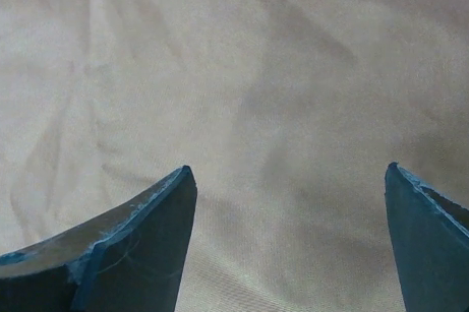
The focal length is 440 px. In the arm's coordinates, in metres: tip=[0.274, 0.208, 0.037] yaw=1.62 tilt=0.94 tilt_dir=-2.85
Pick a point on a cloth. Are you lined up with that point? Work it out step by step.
Cloth: at (276, 34)
Where the gripper would land if it went straight down: (312, 170)
Error right in the image ~ -0.014 m
Error up in the image ~ 0.056 m
Image right, in the arm's axes = (cos(yaw), sin(yaw)) = (cos(1.62), sin(1.62)) = (-0.049, 0.999)
Image up, in the arm's axes = (-sin(yaw), cos(yaw)) = (-0.999, -0.049)
Move = error right * image right + error up * image up = -0.014 * (-0.049, 0.999) + 0.056 * (-0.999, -0.049) = (-0.055, -0.017) m
Goal = tip + move = (0.274, 0.208) + (-0.055, -0.017) = (0.219, 0.191) m
Length of the move = sqrt((-0.055)**2 + (-0.017)**2) = 0.058 m
Lined up (within 0.02 m)? 0.058 >= 0.02, so no
